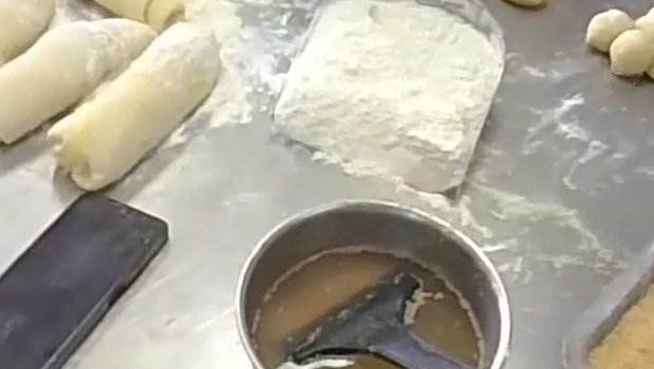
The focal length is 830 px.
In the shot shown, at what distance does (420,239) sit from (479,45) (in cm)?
27.7

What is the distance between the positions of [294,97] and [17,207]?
9.36 inches

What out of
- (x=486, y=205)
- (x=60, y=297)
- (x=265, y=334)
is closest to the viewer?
(x=265, y=334)

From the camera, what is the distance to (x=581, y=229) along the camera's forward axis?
67.7cm

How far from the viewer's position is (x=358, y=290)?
0.537 meters

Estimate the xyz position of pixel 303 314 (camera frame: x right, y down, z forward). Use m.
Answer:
(-0.013, 0.080, 0.522)

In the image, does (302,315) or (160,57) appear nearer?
(302,315)

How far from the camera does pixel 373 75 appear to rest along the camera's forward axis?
2.371 ft

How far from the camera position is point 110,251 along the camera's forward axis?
61.2cm

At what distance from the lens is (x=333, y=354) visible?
1.633ft

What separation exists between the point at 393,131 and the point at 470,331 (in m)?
0.225

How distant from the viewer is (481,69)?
0.731 meters

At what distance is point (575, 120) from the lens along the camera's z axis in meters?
0.780

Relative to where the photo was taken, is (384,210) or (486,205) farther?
(486,205)

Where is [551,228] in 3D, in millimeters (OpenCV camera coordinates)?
(187, 36, 678)

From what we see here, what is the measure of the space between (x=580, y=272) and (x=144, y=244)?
337 millimetres

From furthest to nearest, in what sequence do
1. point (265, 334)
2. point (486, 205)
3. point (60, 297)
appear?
point (486, 205) > point (60, 297) > point (265, 334)

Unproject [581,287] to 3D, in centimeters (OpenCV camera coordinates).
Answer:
(20.0, 7.9, 63.9)

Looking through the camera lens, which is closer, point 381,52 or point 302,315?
point 302,315

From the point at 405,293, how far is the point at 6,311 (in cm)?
26.6

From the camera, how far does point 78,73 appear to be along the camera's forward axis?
71.9cm

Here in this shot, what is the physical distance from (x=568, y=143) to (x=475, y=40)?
0.424 feet

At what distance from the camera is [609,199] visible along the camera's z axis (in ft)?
2.370
